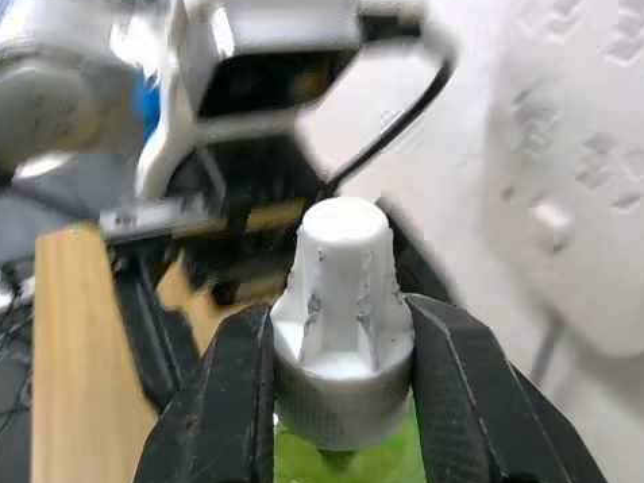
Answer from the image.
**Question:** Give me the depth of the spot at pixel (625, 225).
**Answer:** approx. 7.4 in

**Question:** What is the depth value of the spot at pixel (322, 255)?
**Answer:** approx. 3.2 in

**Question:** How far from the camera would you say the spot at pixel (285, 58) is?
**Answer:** approx. 5.3 in

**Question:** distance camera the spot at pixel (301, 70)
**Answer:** approx. 5.6 in

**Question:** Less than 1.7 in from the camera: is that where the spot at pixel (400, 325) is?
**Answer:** no

